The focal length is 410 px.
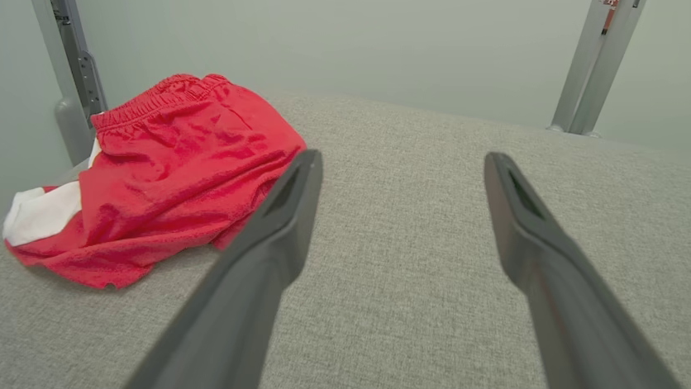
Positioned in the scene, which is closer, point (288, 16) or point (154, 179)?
point (154, 179)

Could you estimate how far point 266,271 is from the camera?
3.08 inches

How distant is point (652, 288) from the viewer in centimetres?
24.0

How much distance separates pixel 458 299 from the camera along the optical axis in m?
0.238

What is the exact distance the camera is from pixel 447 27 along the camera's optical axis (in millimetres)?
648

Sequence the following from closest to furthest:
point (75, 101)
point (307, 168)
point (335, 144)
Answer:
point (307, 168) → point (335, 144) → point (75, 101)

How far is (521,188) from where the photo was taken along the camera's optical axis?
0.292ft

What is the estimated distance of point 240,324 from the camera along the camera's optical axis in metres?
0.071

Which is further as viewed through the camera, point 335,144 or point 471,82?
point 471,82

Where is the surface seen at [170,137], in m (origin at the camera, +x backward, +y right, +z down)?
(-0.335, -0.139, -0.046)

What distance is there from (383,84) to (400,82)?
0.107ft

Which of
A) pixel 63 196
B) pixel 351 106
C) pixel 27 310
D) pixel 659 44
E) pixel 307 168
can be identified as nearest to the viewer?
pixel 307 168

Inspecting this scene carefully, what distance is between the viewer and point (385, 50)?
0.703m

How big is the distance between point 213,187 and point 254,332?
20.5 centimetres

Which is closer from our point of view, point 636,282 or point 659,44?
point 636,282

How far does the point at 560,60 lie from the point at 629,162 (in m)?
0.338

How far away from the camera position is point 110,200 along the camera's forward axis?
24.9 centimetres

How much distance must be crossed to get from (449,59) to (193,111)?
49.0 cm

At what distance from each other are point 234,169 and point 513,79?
0.578m

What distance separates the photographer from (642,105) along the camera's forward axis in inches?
24.96

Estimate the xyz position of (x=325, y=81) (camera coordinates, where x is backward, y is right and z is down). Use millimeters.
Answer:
(-772, -38, -220)

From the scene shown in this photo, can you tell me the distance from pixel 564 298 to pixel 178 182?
237mm

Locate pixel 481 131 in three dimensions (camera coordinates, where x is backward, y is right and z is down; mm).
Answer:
(-403, 142, -65)
